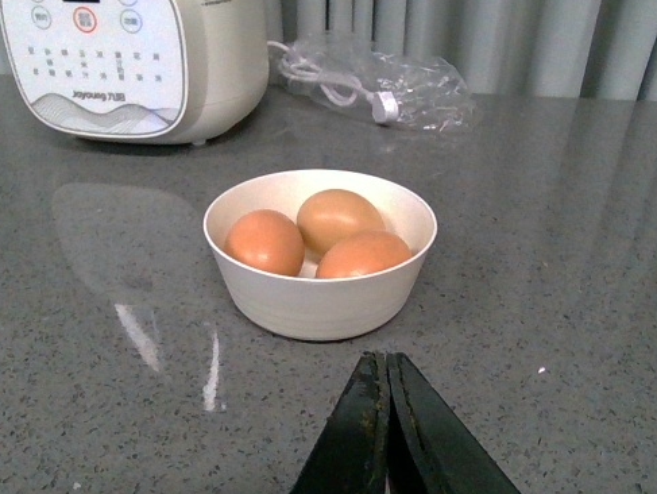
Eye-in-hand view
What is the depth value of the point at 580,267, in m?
0.329 meters.
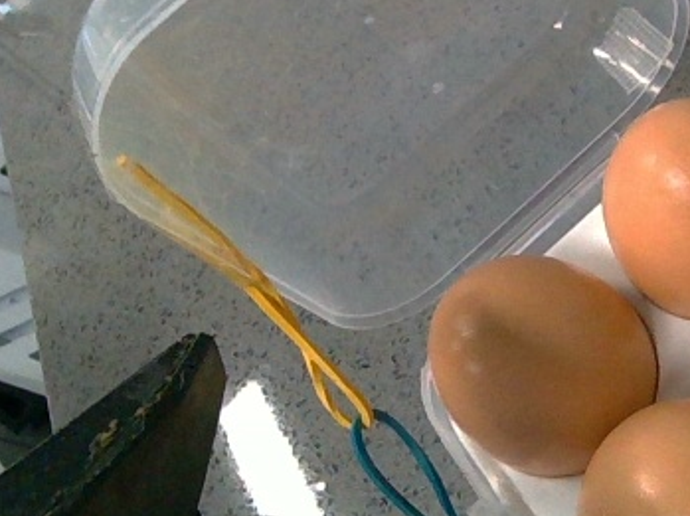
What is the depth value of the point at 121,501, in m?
0.084 meters.
